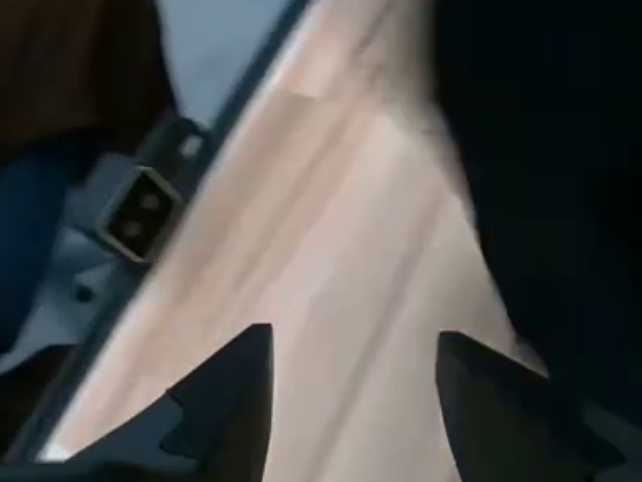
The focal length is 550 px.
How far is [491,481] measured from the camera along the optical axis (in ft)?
0.267

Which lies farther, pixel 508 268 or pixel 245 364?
pixel 508 268

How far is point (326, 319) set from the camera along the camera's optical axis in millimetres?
274

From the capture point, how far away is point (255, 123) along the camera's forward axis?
34.2 cm

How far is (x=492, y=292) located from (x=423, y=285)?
0.033 metres

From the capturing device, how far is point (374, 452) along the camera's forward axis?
24.0cm

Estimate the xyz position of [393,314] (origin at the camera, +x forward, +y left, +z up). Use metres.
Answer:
(0.267, -0.035, -0.036)

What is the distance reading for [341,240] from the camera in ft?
0.956

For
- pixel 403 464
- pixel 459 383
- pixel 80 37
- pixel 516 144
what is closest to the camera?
pixel 459 383

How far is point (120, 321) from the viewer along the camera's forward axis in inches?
11.92

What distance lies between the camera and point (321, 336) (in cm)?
27.0

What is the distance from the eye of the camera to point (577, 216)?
0.848 ft

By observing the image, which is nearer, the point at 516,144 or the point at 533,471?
the point at 533,471

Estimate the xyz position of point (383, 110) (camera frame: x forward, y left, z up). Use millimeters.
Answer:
(323, -37, 77)

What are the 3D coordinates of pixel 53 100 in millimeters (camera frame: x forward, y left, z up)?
(652, 325, 170)

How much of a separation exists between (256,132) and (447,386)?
0.870 ft

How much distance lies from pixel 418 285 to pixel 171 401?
0.693ft

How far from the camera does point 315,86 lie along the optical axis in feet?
1.129

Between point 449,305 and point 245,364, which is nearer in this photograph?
point 245,364

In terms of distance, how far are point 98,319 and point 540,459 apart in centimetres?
28.7

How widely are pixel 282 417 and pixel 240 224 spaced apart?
0.366 ft

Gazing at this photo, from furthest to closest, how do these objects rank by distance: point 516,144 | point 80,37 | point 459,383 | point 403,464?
point 80,37, point 516,144, point 403,464, point 459,383

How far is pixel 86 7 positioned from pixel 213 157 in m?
0.430
